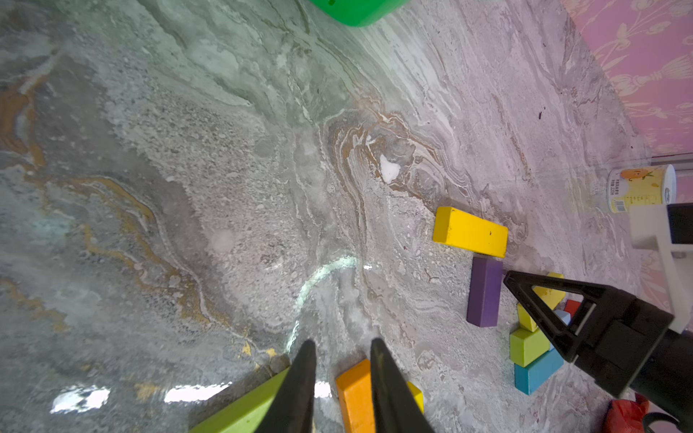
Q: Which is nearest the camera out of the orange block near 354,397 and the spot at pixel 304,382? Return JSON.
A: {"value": "spot at pixel 304,382"}
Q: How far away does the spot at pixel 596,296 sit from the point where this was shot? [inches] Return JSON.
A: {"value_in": 7.5}
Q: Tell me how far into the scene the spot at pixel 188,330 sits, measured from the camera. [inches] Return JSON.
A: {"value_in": 5.0}
